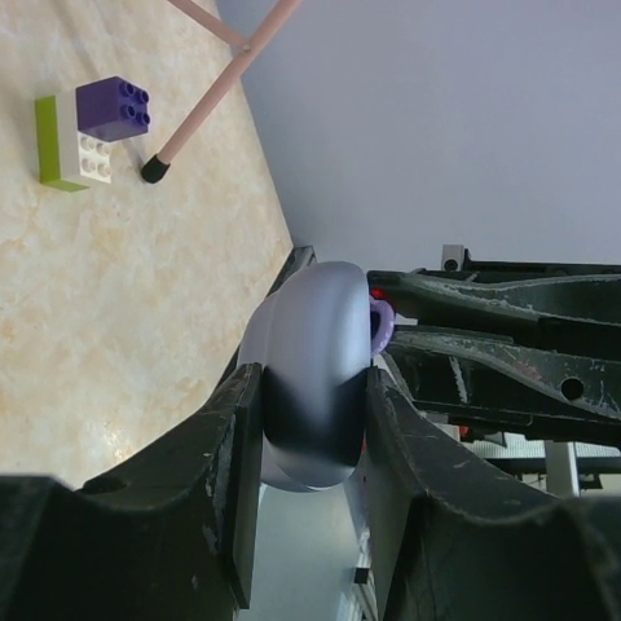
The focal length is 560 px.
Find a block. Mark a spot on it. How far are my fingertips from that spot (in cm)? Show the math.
Where the fingertips would meet: pixel (310, 383), depth ≈ 14.9 cm
Block: pixel (113, 102), depth ≈ 38.9 cm
Forward = object depth - fingertip depth = 38.9 - 14.9 = 24.0 cm
Right of the fingertips ≈ -13.8 cm
Down from the fingertips ≈ -16.5 cm
Total distance = √(forward² + right² + down²) = √(24.0² + (-13.8)² + (-16.5)²) = 32.2 cm
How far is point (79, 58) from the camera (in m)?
0.465
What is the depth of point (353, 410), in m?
0.137
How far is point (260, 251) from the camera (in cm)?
77.3
